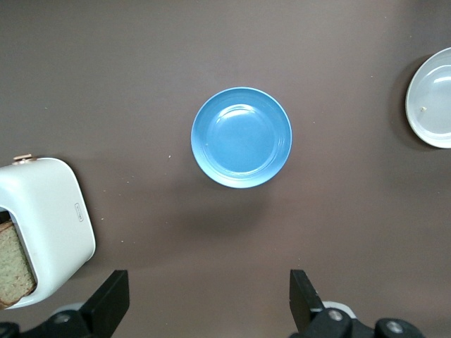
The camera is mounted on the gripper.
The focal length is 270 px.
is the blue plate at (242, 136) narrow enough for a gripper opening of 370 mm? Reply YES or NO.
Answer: YES.
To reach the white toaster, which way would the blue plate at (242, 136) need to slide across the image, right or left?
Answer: left
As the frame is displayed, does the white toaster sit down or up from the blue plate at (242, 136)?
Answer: down
